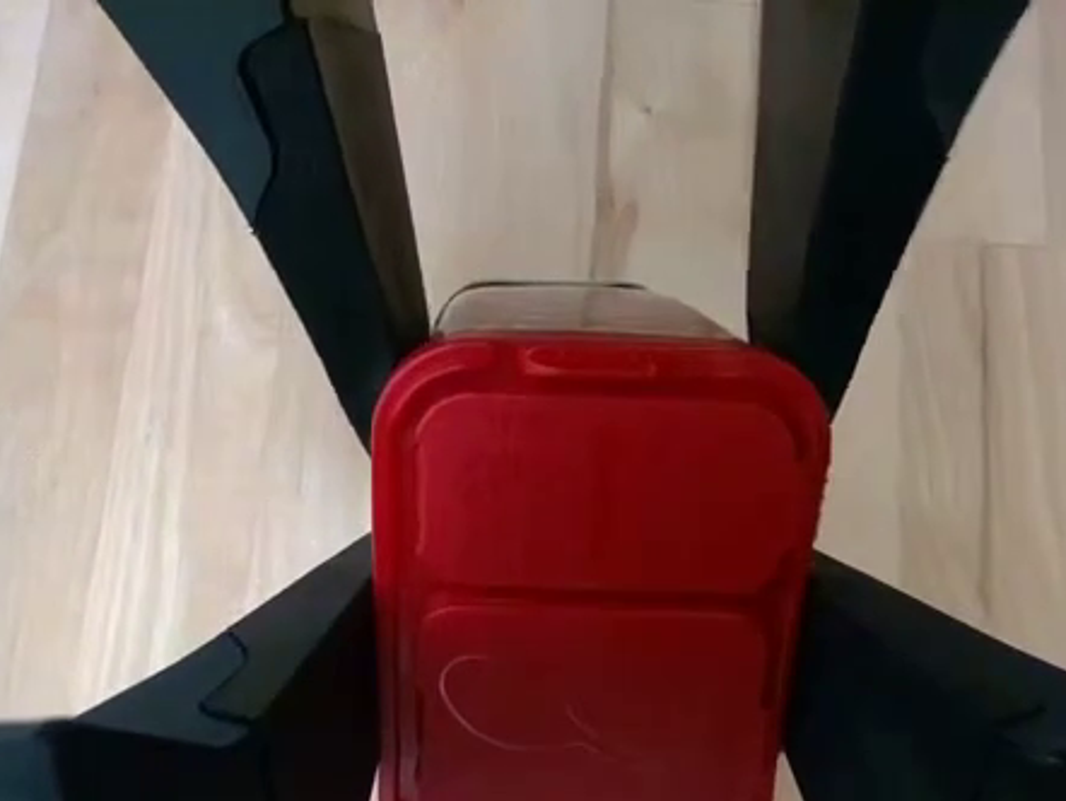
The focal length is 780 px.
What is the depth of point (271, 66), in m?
0.068
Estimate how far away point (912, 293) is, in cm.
23.3
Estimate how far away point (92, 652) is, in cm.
22.0
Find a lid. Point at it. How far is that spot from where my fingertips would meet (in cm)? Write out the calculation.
Where the fingertips would meet: at (565, 579), depth ≈ 11.0 cm
Lid: at (601, 462), depth ≈ 7.1 cm
Forward = object depth - fingertip depth = 7.1 - 11.0 = -3.9 cm
Right of the fingertips ≈ 0.0 cm
Down from the fingertips ≈ -1.7 cm
Straight-line distance = √(forward² + right² + down²) = √((-3.9)² + 0.0² + (-1.7)²) = 4.3 cm
